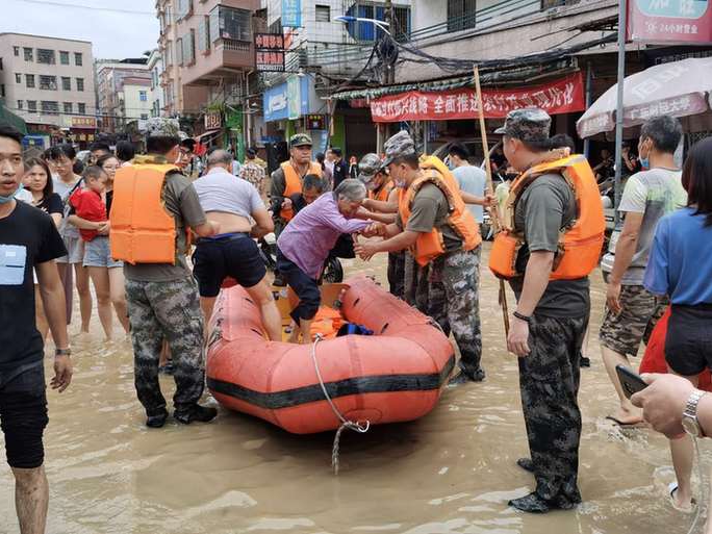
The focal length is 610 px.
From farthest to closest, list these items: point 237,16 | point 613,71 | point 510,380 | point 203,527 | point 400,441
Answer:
point 237,16
point 613,71
point 510,380
point 400,441
point 203,527

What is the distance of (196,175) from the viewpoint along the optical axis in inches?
1228

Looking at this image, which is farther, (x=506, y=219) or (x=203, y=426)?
(x=203, y=426)

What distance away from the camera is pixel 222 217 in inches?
162

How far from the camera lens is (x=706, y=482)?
2923mm

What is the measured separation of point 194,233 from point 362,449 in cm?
175

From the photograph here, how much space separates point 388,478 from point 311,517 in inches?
21.1

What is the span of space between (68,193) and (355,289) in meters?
2.90

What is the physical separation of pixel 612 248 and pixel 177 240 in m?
2.92

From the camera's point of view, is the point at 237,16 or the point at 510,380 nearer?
the point at 510,380

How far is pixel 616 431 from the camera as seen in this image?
3.69 meters

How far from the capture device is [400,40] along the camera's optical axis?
17767 millimetres

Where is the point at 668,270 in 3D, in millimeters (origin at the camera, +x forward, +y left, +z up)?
(2435, -1254, -12)

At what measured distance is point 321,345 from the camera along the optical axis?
3355 millimetres

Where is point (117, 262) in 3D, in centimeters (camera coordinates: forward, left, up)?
(548, 216, 4)

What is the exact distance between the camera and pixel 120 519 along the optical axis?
2870 mm

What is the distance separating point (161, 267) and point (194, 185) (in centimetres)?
61

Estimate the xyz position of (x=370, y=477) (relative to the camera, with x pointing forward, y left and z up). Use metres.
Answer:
(3.26, -0.08, -1.13)

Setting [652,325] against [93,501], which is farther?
[652,325]

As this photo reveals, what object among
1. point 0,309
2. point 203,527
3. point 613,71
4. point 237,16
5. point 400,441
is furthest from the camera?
point 237,16

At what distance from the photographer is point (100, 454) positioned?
3.56 metres

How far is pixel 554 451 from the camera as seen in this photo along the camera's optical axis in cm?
285

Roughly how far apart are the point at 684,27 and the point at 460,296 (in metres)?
5.38
